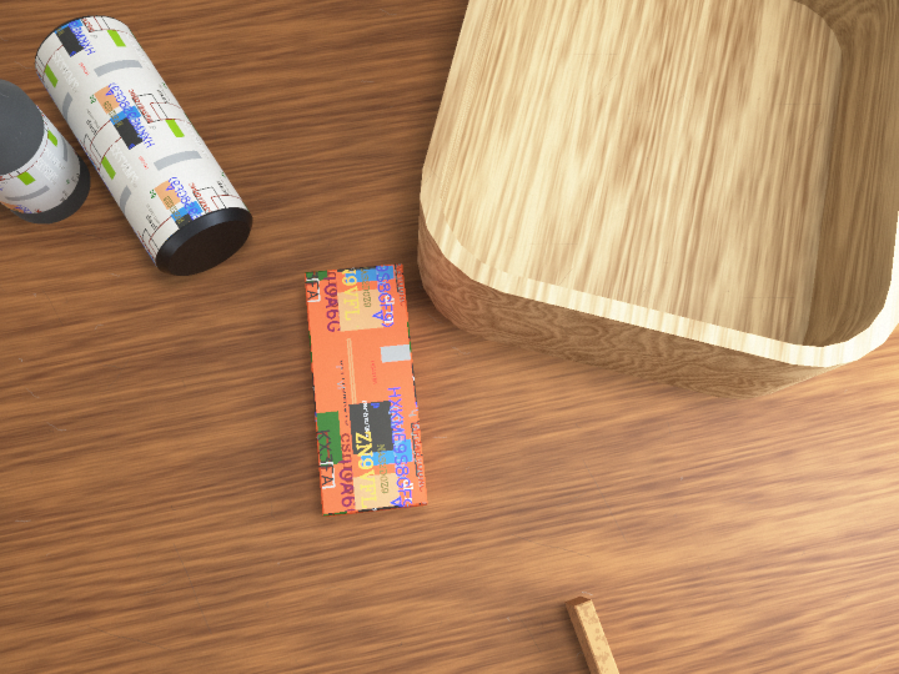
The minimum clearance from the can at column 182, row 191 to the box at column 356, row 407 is 36 millimetres.
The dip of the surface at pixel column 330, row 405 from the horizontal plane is 0°.
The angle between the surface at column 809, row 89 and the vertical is 90°.
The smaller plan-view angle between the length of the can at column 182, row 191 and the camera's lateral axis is 56°.
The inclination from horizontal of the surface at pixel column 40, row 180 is 90°.
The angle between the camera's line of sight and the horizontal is 76°.
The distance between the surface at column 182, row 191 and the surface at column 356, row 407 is 132 millimetres.
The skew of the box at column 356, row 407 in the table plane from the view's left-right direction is 83°.
